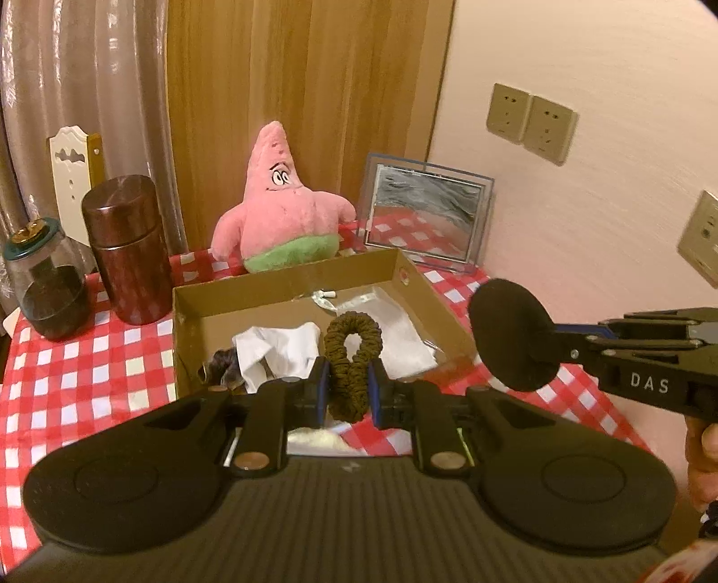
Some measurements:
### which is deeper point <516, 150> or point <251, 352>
Point <516, 150>

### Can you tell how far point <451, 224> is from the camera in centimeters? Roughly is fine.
~55 cm

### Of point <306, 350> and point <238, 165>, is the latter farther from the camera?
Yes

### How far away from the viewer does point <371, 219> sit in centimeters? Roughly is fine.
~57 cm

